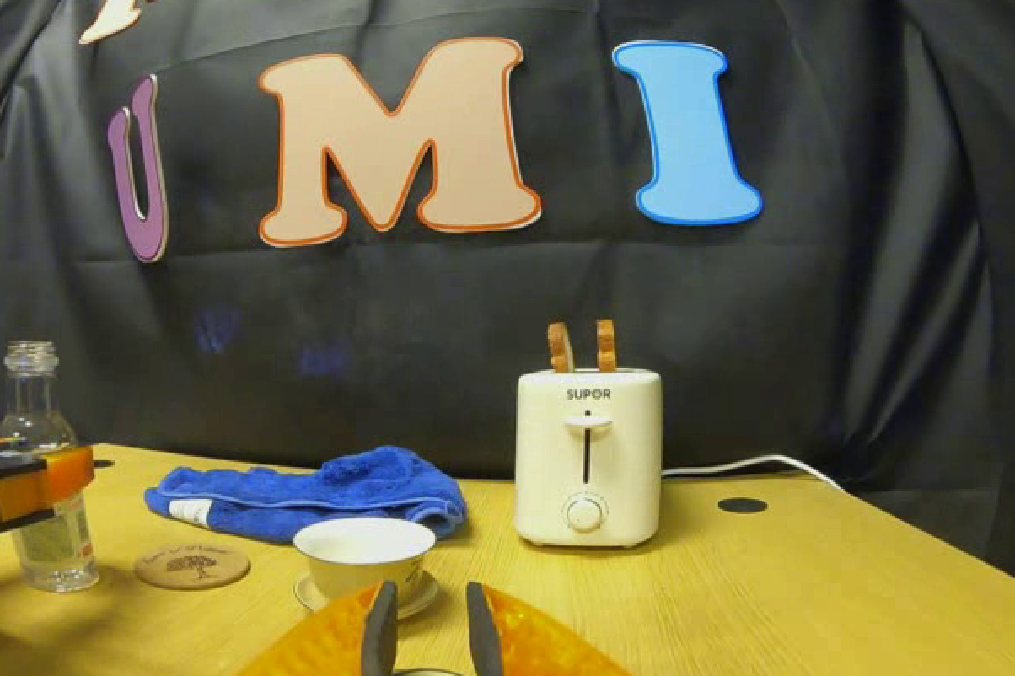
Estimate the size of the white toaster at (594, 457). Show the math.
Physical size ~ 12.3 cm
Opposite edges: (516, 457), (660, 457)
Size in pixels = 660 - 516 = 144 px
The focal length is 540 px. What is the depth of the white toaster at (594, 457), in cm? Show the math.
Depth = focal length * physical size / size in pixels = 540 * 12.3 / 144 = 46.1 cm
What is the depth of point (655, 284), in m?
0.613
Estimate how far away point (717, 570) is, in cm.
35.0
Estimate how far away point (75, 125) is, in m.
0.793
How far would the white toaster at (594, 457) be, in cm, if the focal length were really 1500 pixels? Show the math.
Depth = focal length * physical size / size in pixels = 1500 * 12.3 / 144 = 128.1 cm
